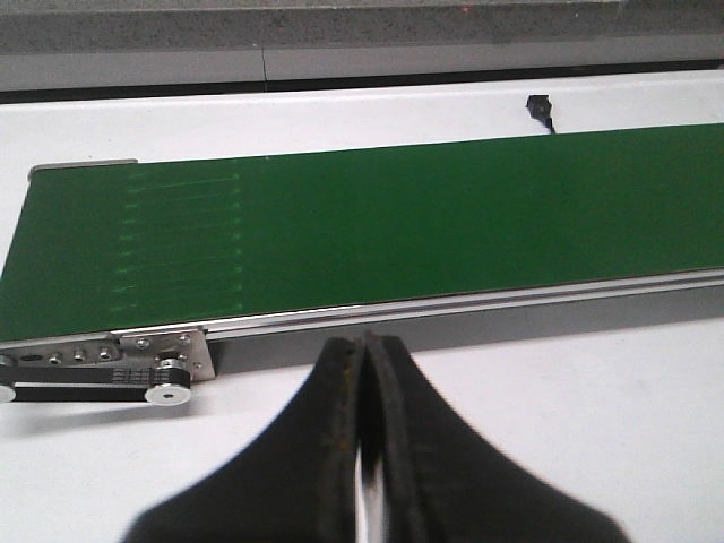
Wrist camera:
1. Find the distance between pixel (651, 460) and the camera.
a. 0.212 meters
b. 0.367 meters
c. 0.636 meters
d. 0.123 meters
b.
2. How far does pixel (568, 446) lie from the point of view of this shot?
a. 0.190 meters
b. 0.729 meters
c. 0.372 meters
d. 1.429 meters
c.
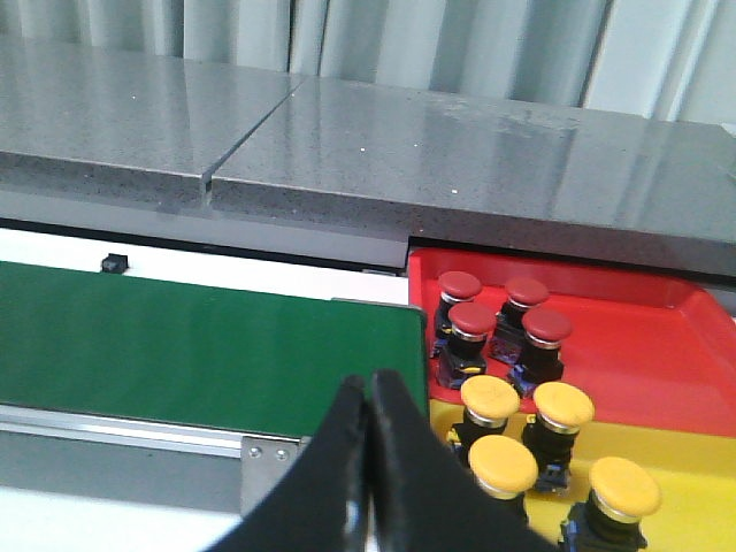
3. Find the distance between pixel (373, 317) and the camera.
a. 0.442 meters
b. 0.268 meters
a.
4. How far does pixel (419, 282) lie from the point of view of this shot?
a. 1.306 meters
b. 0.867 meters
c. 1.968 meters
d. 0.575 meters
d.
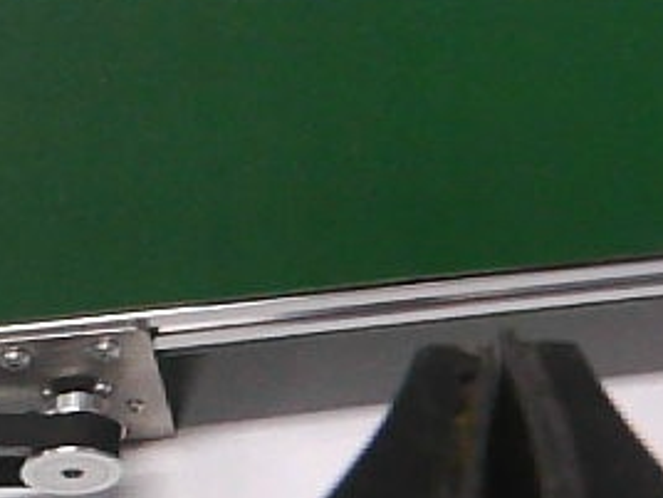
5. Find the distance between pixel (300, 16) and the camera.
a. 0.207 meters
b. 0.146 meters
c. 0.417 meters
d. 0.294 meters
c.
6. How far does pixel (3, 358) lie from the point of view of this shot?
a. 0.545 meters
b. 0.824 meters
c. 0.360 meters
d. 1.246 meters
c.
